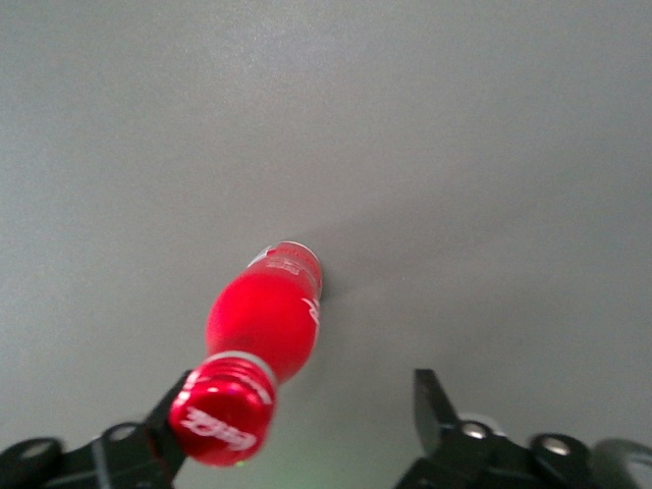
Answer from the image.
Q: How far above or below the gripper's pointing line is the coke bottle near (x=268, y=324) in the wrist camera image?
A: Up: 2.5 cm
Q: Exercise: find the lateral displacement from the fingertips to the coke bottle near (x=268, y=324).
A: Left: 1.3 cm
